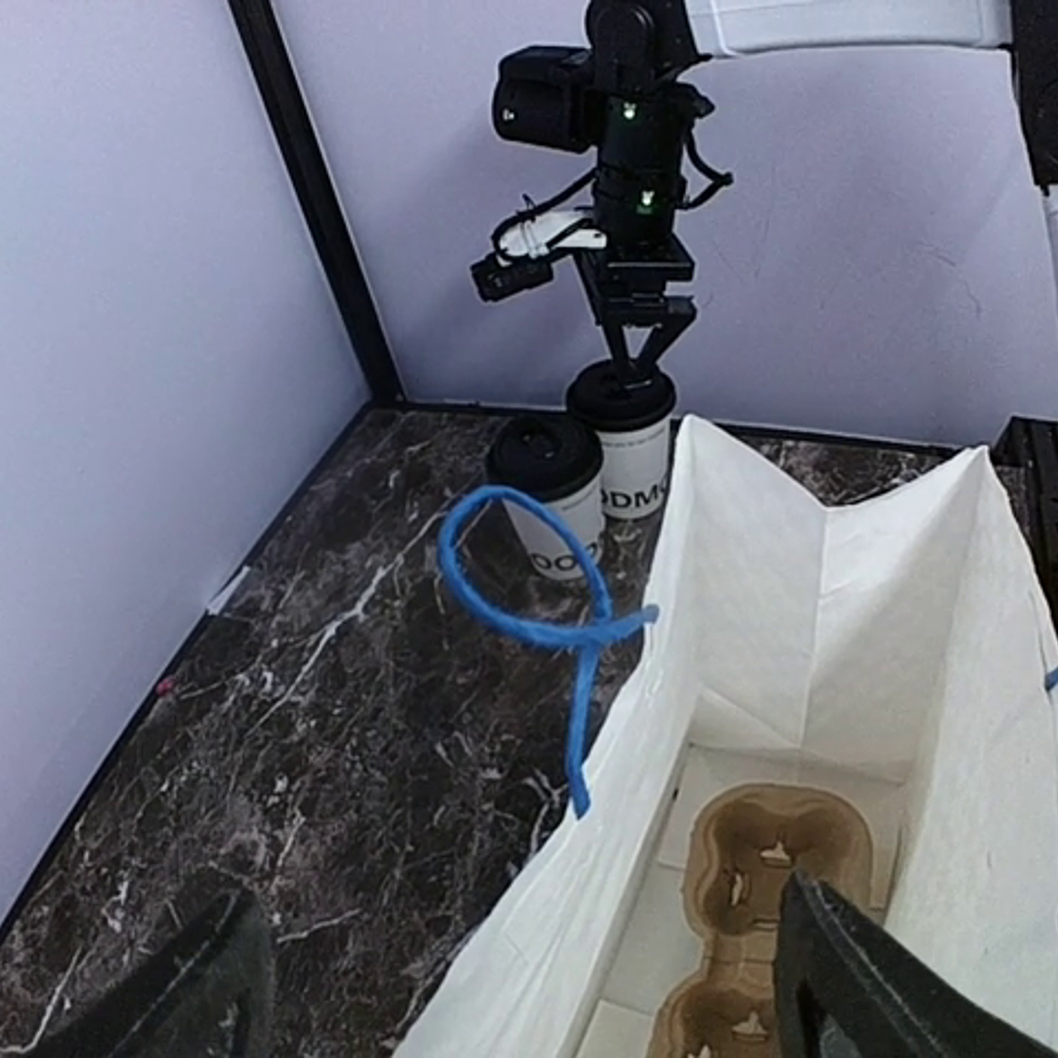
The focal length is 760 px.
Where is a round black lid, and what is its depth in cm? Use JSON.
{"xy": [547, 457], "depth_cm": 54.8}
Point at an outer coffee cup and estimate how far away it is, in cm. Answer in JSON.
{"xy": [620, 406], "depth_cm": 57.3}
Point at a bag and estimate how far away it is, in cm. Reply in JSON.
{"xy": [860, 651], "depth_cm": 32.2}
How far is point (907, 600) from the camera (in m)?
0.30
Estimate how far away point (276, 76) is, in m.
0.66
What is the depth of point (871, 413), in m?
0.71
